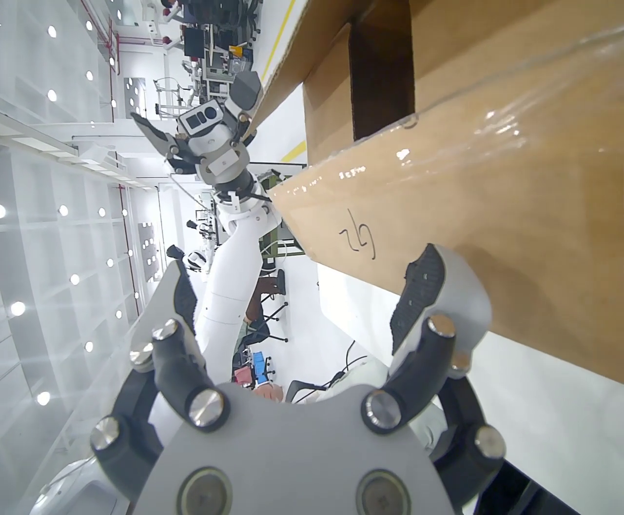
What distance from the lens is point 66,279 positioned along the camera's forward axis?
436.2cm

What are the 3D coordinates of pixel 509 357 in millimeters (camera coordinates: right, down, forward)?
(240, 124, 244)

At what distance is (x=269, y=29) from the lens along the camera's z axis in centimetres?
271.4

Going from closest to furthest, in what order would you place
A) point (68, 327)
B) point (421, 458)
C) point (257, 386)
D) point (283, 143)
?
1. point (421, 458)
2. point (283, 143)
3. point (257, 386)
4. point (68, 327)

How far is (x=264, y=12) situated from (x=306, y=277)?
345.9cm

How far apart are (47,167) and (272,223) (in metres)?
6.41

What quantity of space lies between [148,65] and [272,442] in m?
7.60

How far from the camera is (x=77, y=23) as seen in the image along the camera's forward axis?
4.00 metres

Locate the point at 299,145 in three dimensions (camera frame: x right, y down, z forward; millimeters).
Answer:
(-28, -1036, 2282)

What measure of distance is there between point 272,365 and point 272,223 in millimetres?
3904

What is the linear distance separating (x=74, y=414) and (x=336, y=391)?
591.3cm

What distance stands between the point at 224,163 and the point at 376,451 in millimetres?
314

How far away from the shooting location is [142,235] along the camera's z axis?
632.6cm

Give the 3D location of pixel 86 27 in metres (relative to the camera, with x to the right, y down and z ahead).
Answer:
(-4.561, -4.750, 4.267)

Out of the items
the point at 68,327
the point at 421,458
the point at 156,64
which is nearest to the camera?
the point at 421,458

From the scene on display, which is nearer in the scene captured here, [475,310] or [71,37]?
[475,310]

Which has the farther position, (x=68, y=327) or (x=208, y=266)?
(x=68, y=327)

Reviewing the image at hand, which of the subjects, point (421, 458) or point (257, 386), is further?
point (257, 386)

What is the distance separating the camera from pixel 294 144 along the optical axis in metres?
2.40

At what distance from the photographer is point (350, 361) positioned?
67.66 inches

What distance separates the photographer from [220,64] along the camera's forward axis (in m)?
3.61

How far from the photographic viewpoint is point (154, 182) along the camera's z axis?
6413 millimetres

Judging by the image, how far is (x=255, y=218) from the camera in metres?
0.38
